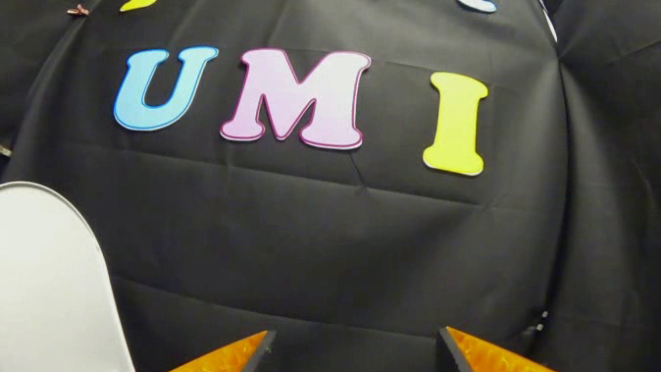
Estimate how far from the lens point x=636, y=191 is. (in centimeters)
60.5 centimeters
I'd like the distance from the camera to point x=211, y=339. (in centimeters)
64.2 centimeters
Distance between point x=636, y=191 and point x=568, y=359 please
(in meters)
0.608 meters
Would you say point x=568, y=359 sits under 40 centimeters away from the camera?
nope
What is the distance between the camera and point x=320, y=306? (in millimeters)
668 millimeters
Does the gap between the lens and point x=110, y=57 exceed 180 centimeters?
nope
